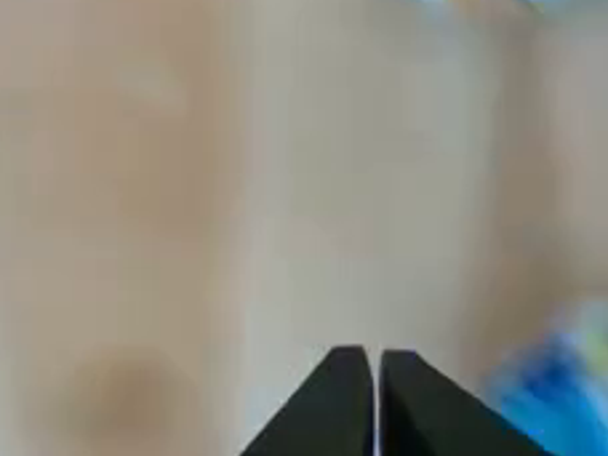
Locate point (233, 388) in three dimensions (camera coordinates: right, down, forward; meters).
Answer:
(-0.013, 0.030, 0.161)

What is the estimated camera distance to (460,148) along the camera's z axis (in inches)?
6.01

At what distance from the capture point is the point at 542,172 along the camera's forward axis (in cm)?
15.6

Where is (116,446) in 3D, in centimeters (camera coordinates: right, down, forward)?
(-3.5, 4.1, 16.1)

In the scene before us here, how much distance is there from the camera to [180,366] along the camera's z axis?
158mm

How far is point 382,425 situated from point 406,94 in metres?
0.073

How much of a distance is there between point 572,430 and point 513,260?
0.037m

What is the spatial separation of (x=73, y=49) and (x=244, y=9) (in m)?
0.029

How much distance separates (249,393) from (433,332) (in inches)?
1.43

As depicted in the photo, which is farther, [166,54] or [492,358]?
[492,358]

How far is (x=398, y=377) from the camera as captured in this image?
9.5cm

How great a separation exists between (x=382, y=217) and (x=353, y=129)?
17 mm

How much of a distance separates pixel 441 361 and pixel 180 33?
0.252 ft

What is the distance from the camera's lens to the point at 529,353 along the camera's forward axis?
0.166 meters

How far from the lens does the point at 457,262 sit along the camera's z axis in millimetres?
159

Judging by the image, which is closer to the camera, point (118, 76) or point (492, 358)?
point (118, 76)

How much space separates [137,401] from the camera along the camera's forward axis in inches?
6.26

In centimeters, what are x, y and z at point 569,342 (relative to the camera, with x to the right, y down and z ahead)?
(5.1, 2.2, 16.6)

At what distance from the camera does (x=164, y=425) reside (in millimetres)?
161

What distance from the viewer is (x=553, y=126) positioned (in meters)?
0.154
